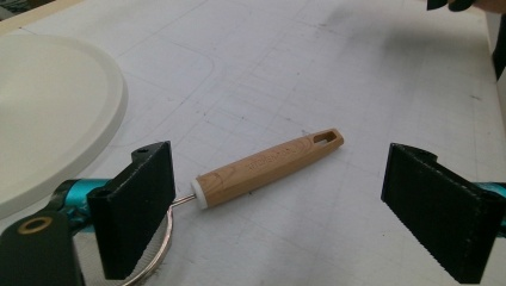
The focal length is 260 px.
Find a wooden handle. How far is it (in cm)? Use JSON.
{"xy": [257, 169], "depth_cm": 17.3}
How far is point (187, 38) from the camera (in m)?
0.30
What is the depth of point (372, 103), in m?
0.26
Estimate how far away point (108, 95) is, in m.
0.22
